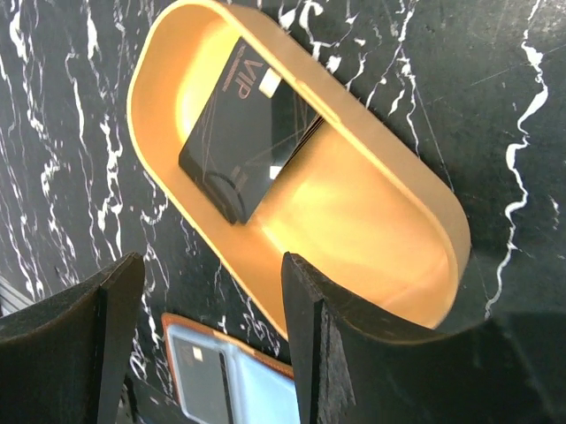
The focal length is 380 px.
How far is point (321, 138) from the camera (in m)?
0.194
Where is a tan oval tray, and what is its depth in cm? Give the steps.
Pixel: (358, 209)
Endpoints: (215, 252), (362, 106)
Apparent size = √((362 − 215)² + (252 − 106)²) = 207 px
Physical size ≈ 10.5 cm
Depth = focal length × physical size ÷ apparent size = 380 × 10.5 ÷ 207 = 19.3 cm
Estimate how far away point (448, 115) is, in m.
0.160
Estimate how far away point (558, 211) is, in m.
0.147
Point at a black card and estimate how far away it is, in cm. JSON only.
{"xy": [256, 123], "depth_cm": 19.1}
